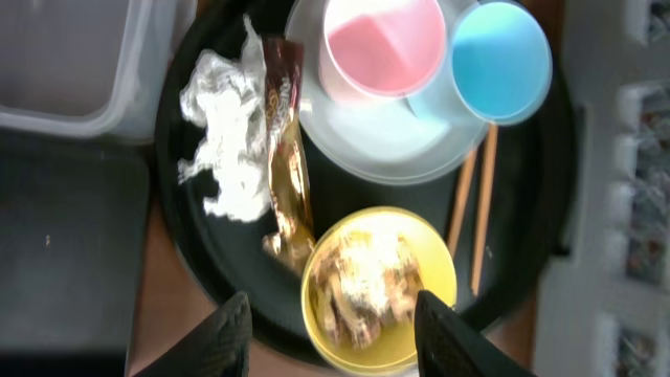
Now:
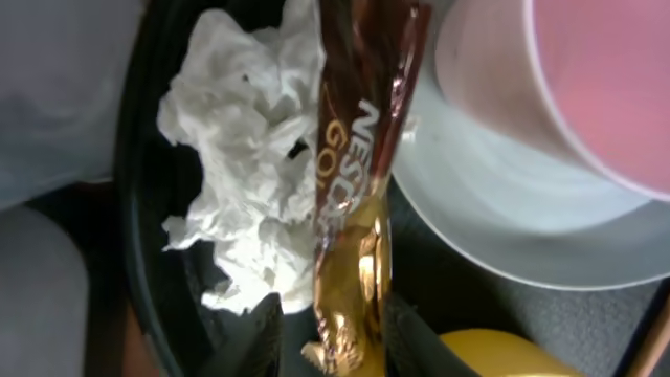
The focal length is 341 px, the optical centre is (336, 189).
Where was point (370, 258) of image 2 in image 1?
[296, 167]
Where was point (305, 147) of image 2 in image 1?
[259, 114]
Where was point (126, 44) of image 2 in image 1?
[160, 69]
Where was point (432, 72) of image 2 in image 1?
[320, 82]
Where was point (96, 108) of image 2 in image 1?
[140, 103]
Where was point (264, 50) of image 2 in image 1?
[236, 69]
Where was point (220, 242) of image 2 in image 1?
[216, 167]
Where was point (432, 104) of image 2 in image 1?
[322, 98]
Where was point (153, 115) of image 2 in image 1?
[177, 102]
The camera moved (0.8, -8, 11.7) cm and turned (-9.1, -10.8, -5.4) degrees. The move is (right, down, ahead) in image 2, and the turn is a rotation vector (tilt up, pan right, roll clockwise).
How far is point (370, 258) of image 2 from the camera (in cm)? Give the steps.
In image 1: (296, 167)
Lens distortion: small
Without the rotation = (296, 167) rotated by (9.1, 10.8, 5.4) degrees = (365, 111)
Parallax in y = 111 - 258 = -147 px
Pixels from centre = 111 - 189 = -78 px
Depth = (focal length · move down - pixels from centre · move ahead) / parallax = (341 · (-8) - (-78) · 11.7) / (-147) = (-2728 - (-912.6)) / (-147) = -1815.4 / (-147) = 12.3 cm
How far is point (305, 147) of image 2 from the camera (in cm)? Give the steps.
In image 1: (259, 114)
Lens distortion: small
Without the rotation = (259, 114) rotated by (9.1, 10.8, 5.4) degrees = (333, 53)
Parallax in y = 53 - 147 = -94 px
Pixels from centre = 53 - 189 = -136 px
Depth = (focal length · move down - pixels from centre · move ahead) / parallax = (341 · (-8) - (-136) · 11.7) / (-94) = (-2728 - (-1591.2)) / (-94) = -1136.8 / (-94) = 12.1 cm
